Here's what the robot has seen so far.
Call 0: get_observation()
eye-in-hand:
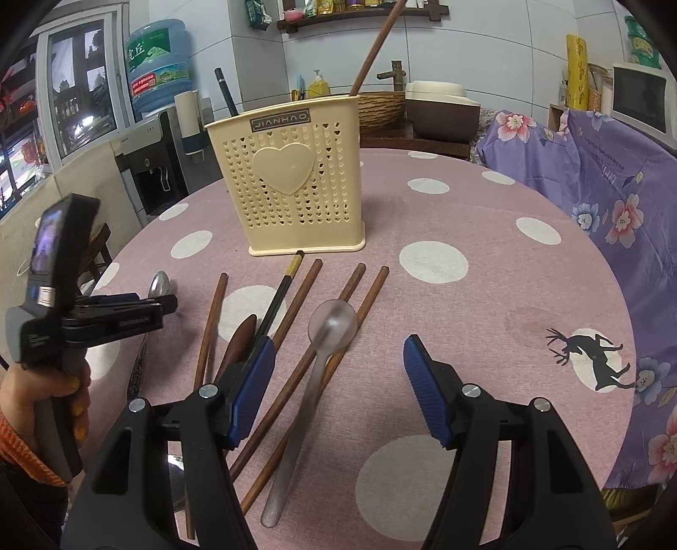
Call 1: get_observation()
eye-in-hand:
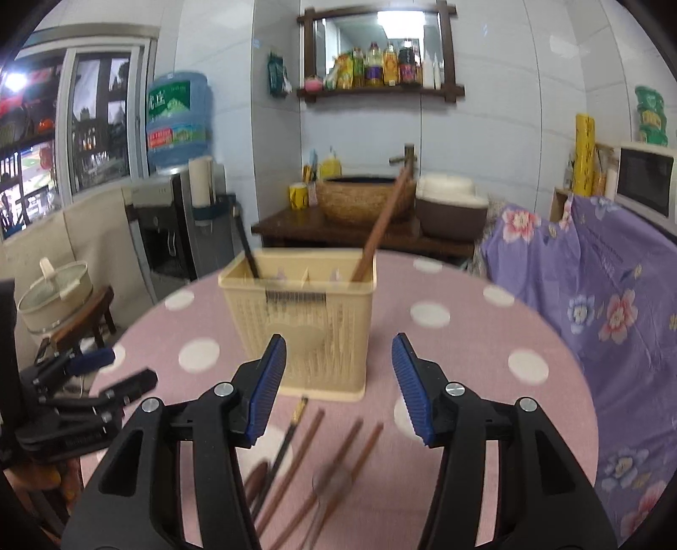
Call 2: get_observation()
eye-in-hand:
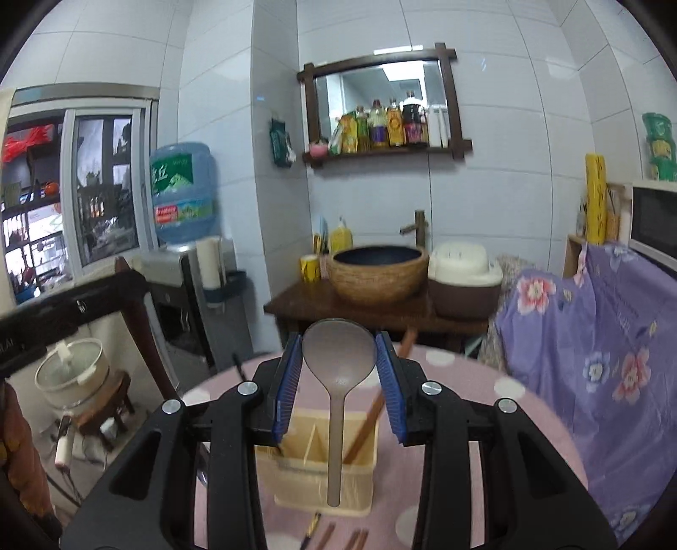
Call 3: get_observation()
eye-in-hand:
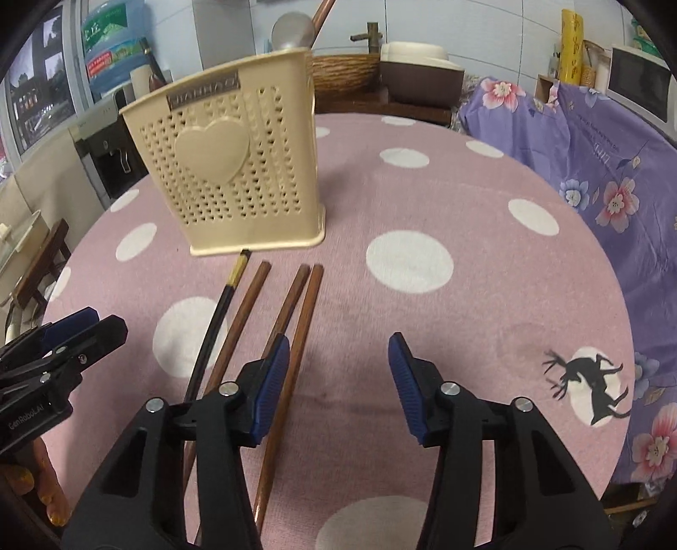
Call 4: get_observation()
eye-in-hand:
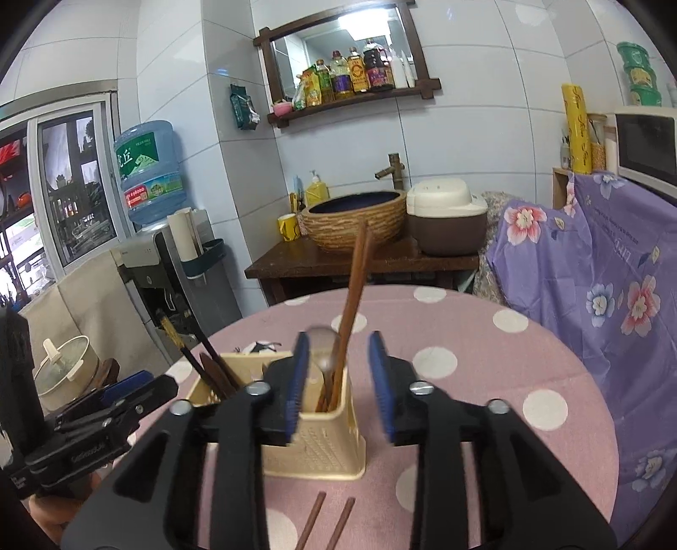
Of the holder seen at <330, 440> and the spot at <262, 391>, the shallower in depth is the spot at <262, 391>.
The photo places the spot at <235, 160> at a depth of eighty-eight centimetres.
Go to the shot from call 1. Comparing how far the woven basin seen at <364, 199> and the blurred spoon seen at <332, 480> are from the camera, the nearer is the blurred spoon.
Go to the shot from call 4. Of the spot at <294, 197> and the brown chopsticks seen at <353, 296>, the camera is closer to the brown chopsticks seen at <353, 296>.
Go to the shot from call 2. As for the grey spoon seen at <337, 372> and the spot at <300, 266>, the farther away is the spot at <300, 266>.
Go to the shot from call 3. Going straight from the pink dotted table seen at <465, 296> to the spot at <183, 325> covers twenty-two centimetres.
